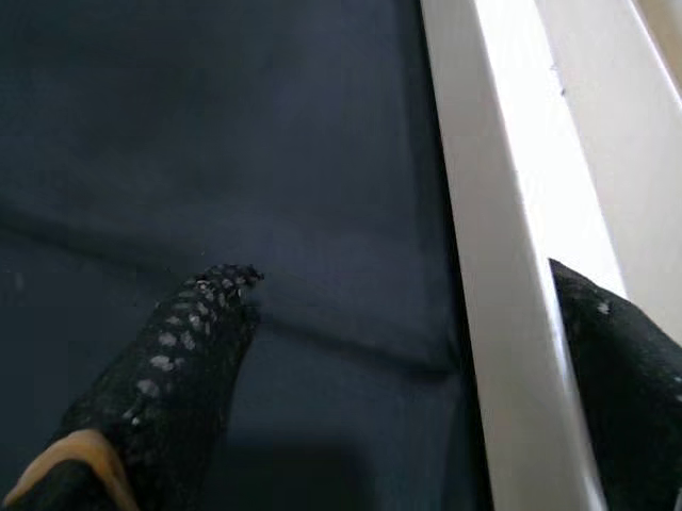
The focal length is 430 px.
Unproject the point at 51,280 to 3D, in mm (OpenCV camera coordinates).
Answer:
(-74, 8, 110)

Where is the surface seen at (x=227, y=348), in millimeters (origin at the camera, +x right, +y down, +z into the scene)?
(-22, 19, 83)

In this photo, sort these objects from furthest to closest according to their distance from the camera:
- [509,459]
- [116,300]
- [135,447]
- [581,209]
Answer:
[581,209] > [116,300] > [509,459] > [135,447]

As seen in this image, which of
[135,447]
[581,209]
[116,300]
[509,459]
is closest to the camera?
[135,447]

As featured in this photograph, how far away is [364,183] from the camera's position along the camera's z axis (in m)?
0.146

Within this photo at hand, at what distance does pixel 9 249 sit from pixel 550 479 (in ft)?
0.437

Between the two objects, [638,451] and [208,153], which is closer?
[638,451]

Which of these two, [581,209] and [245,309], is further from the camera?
[581,209]

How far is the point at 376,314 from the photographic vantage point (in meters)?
0.120

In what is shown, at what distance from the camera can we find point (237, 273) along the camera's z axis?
0.306 ft

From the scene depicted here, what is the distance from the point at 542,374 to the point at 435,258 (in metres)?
0.064

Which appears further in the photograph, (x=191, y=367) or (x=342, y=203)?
(x=342, y=203)

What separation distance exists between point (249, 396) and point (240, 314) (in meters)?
0.023

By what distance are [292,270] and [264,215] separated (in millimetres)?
21

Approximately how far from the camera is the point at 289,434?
0.099 meters

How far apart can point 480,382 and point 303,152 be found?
3.68 inches

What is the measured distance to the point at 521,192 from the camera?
0.082 m

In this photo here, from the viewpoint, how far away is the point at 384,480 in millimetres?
100

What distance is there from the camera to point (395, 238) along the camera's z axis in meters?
0.137

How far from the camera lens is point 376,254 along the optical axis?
13.1 centimetres

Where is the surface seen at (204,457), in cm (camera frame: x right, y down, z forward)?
(-2.2, 3.4, 7.1)

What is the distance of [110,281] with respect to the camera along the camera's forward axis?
112 mm

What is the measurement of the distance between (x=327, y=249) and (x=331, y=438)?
52mm
